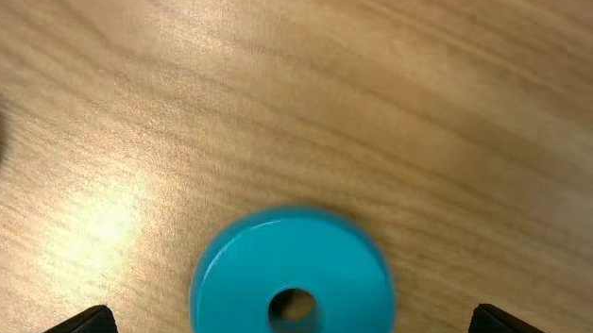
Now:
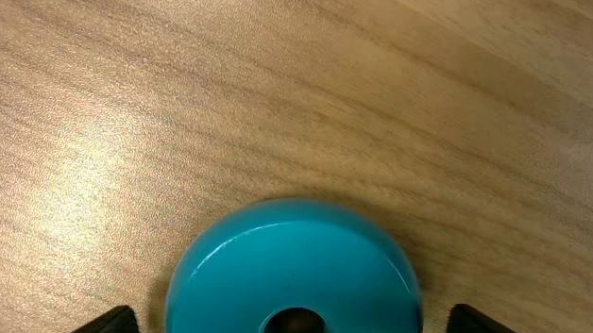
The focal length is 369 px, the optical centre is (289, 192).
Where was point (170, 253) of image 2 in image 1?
[192, 251]
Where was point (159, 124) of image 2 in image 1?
[188, 149]
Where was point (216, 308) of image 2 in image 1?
[232, 288]
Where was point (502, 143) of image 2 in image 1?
[455, 165]
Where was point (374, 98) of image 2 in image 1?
[354, 130]
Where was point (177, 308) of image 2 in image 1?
[200, 288]
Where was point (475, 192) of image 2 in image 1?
[436, 203]
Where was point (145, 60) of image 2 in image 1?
[180, 101]
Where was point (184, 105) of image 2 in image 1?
[208, 134]
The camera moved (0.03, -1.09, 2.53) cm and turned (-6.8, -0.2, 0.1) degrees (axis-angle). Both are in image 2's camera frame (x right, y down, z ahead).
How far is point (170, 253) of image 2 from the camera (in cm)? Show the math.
In image 1: (192, 251)
Lens distortion: small
Corrected for the turn = (192, 251) rotated by (6.8, 0.2, -0.1) degrees = (195, 207)
Disparity in y = 207 - 253 = -46 px
Pixels from centre = 207 - 192 = 15 px
Depth = (focal length * move down - pixels from centre * move ahead) / disparity = (369 * (-1.09) - 15 * 2.53) / (-46) = (-402.21 - 37.95) / (-46) = -440.16 / (-46) = 9.6 cm
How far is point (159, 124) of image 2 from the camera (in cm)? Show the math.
In image 1: (188, 149)
Lens distortion: small
Corrected for the turn = (188, 149) rotated by (6.8, 0.2, -0.1) degrees = (187, 104)
Disparity in x = 187 - 159 = 28 px
Pixels from centre = 187 - 289 = -102 px
Depth = (focal length * move right - pixels from centre * move ahead) / disparity = (369 * 0.03 - (-102) * 2.53) / 28 = (11.07 - (-258.06)) / 28 = 269.13 / 28 = 9.6 cm
